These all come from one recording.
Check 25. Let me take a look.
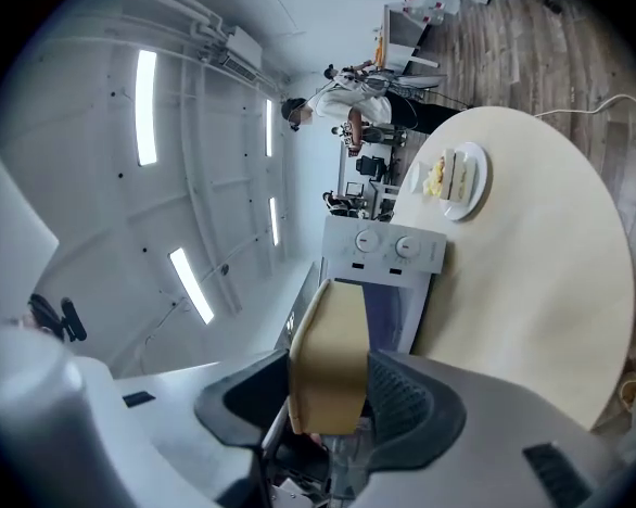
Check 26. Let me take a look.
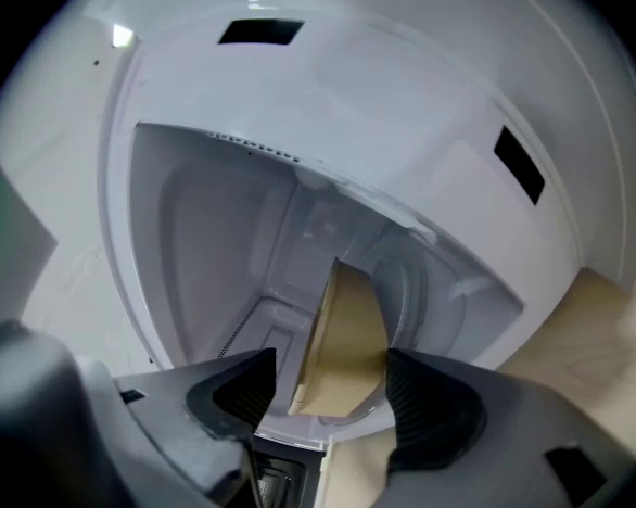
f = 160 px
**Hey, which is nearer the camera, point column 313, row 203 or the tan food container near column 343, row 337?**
The tan food container near column 343, row 337.

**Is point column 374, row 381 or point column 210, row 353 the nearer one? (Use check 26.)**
Point column 374, row 381.

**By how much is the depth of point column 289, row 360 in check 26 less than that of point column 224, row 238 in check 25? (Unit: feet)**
9.5 ft.

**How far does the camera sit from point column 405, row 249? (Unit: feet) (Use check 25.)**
Approx. 0.9 ft.

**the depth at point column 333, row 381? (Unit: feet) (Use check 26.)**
Approx. 0.2 ft.

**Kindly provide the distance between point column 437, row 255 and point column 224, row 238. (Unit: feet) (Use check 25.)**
Approx. 11.9 ft.

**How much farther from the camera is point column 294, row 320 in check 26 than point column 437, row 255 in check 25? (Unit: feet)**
0.3 ft.

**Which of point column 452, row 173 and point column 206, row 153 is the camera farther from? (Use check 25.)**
Point column 206, row 153.

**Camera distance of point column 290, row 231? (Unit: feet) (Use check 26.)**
Approx. 1.0 ft.

